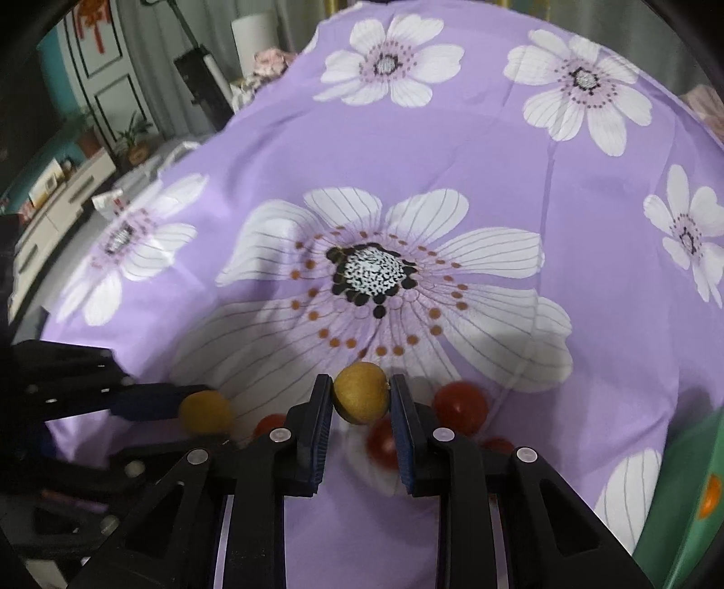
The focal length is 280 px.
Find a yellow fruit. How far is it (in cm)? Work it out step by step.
Position in the image: (360, 385)
Endpoints: (361, 362), (361, 424)
Size in pixels = 424 - 362 = 62 px
True size ≈ 2.6 cm
Depth = focal length × true size / size in pixels = 280 × 2.6 / 62 = 11.7 cm
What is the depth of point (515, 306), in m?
0.138
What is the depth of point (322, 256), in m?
0.158
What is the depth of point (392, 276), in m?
0.147
